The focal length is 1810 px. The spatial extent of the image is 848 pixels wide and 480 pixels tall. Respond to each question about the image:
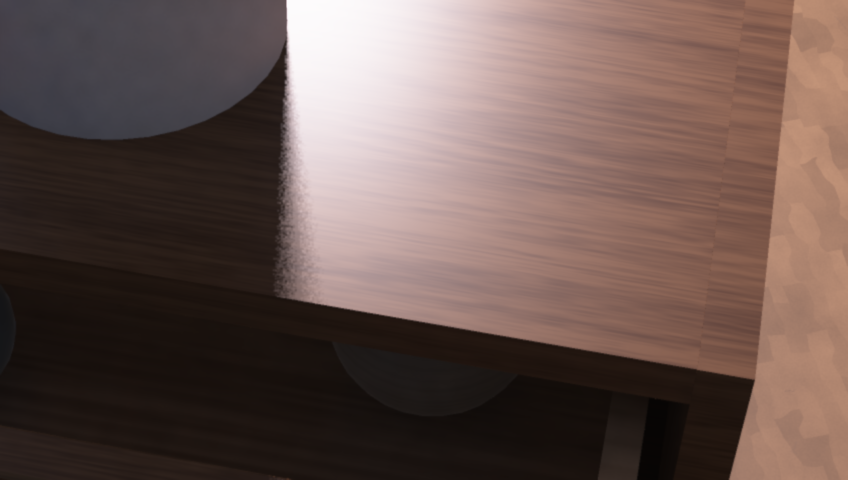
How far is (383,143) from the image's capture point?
399 millimetres

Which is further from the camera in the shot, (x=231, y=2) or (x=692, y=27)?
(x=692, y=27)

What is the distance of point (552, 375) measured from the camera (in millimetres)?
369

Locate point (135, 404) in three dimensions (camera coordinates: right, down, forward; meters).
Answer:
(-0.079, 0.045, 0.498)

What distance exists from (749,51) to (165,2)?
13.8 cm

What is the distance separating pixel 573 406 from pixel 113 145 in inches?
6.52

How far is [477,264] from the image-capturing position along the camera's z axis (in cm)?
37.6

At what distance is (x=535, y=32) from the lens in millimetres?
425

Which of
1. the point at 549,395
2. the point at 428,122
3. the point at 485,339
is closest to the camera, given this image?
the point at 485,339

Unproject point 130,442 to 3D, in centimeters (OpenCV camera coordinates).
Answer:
(-7.9, 5.5, 49.0)

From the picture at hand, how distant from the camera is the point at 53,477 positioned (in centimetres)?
35.4

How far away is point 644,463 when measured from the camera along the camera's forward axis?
493mm

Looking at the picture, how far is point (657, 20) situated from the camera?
1.407 feet

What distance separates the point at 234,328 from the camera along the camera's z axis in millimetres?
517

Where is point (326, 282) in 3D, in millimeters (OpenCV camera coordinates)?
(-20, 9, 372)

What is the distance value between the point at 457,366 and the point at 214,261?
0.106m

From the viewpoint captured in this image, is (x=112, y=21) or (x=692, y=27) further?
(x=692, y=27)

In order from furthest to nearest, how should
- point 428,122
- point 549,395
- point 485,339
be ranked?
point 549,395, point 428,122, point 485,339

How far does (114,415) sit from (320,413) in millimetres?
56

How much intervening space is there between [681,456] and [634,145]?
0.070 m

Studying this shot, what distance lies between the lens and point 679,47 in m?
0.423

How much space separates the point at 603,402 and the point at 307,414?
8.2 cm

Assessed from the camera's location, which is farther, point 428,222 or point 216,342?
point 216,342
